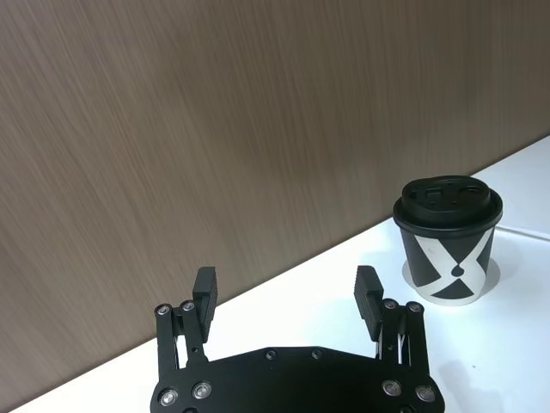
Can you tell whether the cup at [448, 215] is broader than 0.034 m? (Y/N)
Y

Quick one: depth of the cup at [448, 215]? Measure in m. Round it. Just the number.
0.28

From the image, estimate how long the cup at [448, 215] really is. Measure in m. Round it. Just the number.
0.12

